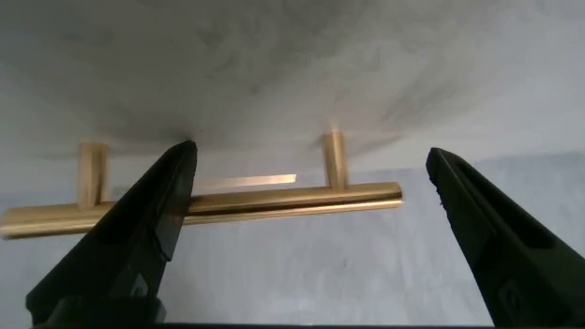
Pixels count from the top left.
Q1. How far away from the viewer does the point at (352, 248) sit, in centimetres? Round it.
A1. 51

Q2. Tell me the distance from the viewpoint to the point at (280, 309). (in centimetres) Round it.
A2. 48

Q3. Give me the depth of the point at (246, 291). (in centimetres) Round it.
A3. 48

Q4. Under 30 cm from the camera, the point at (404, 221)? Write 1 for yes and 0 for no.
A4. 0

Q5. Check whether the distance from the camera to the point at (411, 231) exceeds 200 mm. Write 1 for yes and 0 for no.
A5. 1

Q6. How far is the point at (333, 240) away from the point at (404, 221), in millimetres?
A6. 133

